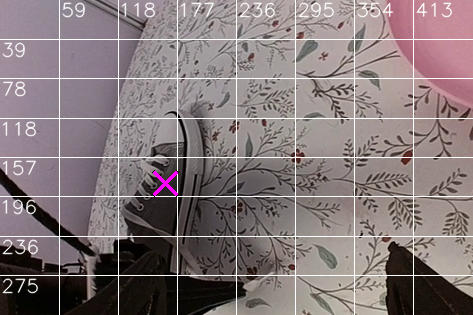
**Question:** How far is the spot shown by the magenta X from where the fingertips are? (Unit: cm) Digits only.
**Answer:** 26.9

